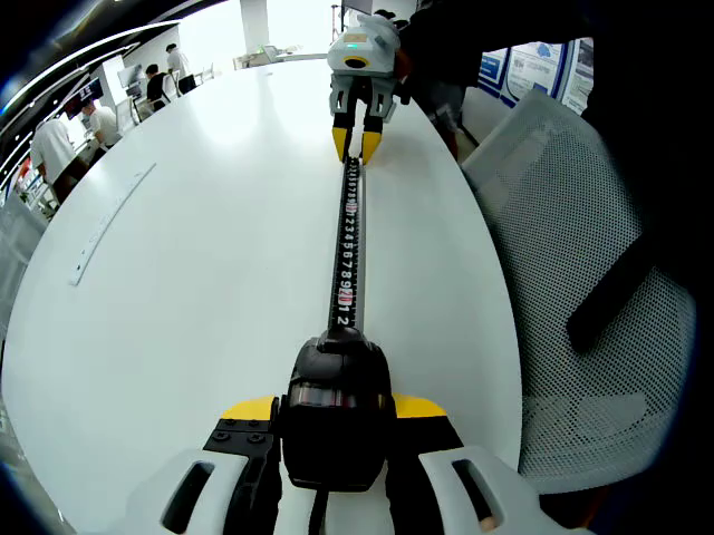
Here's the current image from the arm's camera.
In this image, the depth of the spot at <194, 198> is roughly 0.26 m.
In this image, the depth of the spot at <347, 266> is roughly 0.21 m.
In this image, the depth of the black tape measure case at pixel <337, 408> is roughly 0.07 m.
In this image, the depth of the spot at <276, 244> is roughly 0.22 m.
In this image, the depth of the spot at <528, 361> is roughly 0.18 m.
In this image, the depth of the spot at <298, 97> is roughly 0.48 m.
